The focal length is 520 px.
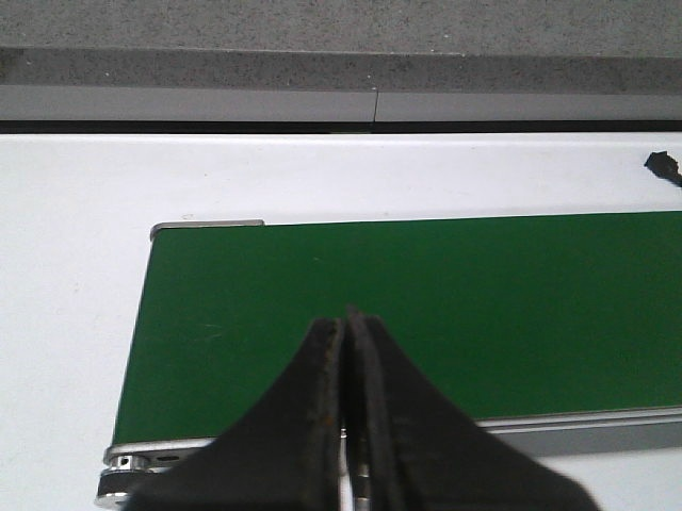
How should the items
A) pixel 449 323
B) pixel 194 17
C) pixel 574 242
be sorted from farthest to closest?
pixel 194 17
pixel 574 242
pixel 449 323

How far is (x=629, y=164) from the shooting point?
1.777 ft

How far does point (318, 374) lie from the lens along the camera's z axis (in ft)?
0.30

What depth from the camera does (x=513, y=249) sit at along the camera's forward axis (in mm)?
373

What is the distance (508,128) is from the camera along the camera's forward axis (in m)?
0.58

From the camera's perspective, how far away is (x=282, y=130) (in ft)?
1.83

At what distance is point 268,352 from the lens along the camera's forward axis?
31.4 centimetres

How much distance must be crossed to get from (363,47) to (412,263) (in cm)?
23.2

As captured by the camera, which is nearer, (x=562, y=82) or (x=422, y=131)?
(x=562, y=82)

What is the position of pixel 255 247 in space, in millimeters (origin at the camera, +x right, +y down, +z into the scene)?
(-61, 11, 365)

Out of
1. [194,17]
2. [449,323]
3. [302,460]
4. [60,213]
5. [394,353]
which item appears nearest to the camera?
[302,460]

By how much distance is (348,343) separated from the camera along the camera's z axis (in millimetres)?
115

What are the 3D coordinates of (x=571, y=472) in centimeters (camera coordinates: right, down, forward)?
(14.9, 15.6, 34.2)

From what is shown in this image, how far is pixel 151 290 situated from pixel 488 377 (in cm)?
21.7

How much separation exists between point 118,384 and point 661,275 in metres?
0.38

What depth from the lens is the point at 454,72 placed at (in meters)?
0.50

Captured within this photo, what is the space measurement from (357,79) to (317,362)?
442mm

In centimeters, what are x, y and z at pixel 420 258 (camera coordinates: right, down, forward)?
(5.5, 1.8, 36.5)

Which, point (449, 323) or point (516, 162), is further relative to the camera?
point (516, 162)

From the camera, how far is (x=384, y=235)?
0.38 m

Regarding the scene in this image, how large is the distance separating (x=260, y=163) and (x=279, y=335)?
241 millimetres

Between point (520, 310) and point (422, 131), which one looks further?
point (422, 131)

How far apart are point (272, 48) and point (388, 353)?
0.43 meters
